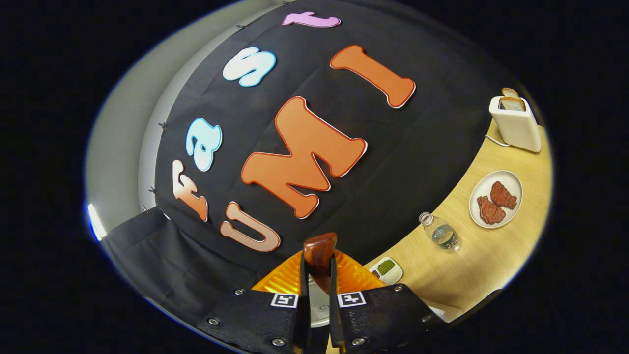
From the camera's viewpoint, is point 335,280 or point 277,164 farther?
point 277,164

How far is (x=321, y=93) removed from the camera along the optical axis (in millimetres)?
411

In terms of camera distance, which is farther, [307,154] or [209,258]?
[209,258]

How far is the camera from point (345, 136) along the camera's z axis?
450 millimetres

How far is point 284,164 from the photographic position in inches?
19.48

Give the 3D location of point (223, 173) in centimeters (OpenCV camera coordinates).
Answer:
(-35.9, -3.3, 53.9)

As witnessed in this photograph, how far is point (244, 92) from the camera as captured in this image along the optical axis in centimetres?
42.7

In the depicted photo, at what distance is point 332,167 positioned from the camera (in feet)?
1.594

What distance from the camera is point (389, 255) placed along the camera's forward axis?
1.737 ft

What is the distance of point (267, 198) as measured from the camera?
1.807ft

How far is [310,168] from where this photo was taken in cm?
49.2

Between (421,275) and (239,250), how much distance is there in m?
0.873

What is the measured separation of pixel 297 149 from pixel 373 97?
0.304m

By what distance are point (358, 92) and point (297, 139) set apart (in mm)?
255

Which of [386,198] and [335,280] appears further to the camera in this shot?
[386,198]

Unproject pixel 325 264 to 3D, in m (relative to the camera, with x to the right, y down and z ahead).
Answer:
(0.007, 0.073, 0.105)

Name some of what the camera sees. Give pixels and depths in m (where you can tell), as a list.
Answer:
- bottle [440,233]: 0.263 m
- plate [511,179]
- toaster [516,123]
- spoon handle [319,253]: 0.105 m

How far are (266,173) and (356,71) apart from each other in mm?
489
